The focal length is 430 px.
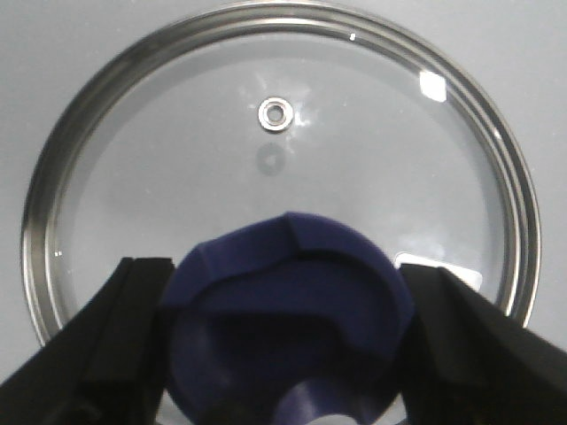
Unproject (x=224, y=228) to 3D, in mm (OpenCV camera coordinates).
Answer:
(-22, 13, 157)

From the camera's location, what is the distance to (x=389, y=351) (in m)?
0.090

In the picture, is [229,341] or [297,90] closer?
[229,341]

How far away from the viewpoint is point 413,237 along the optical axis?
157 mm

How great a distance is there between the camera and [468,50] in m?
0.147

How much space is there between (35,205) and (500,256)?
16.5 centimetres

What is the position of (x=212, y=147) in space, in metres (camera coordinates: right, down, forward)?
(-0.025, -0.016, 0.153)

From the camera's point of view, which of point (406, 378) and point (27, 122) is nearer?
point (406, 378)

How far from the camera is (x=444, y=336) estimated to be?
0.086 m

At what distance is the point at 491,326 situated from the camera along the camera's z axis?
0.271 feet

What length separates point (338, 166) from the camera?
0.154 meters

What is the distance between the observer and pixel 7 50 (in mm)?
148

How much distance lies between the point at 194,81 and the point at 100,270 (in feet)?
0.251

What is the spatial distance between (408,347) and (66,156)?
0.411 feet

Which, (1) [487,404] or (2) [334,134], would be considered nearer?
(1) [487,404]

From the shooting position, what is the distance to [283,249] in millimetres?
86

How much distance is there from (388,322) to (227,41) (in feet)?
0.343

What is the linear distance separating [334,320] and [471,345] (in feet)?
0.087

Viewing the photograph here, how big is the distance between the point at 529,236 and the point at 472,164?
0.101 feet

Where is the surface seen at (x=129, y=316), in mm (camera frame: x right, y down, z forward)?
(-30, 24, 85)

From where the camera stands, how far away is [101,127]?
15.1 centimetres
